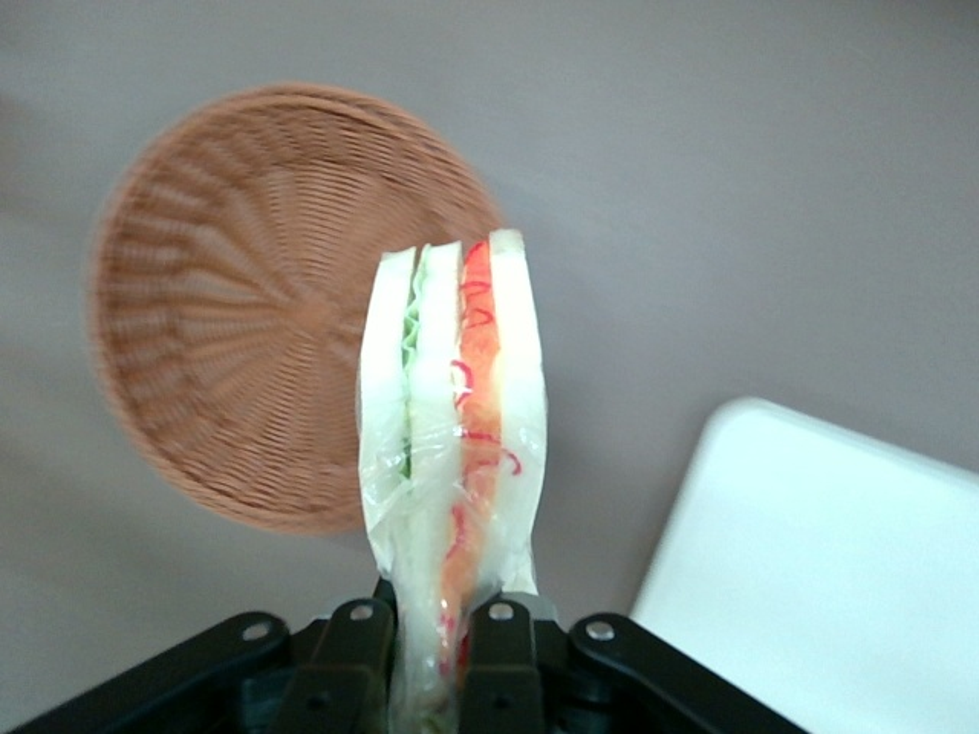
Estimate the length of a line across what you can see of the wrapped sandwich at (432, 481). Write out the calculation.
True size ~ 4.5 cm
Edge pixels: (360, 481), (542, 481)
Size in the image = 542 - 360 = 182 px
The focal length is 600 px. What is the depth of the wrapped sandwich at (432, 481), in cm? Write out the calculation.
Distance = focal length * true size / size in the image = 600 * 4.5 / 182 = 14.8 cm
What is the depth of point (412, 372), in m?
0.158
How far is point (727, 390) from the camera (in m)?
0.426
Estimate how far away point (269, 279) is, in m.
0.430
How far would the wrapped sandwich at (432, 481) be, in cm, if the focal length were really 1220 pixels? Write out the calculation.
Distance = focal length * true size / size in the image = 1220 * 4.5 / 182 = 30.2 cm
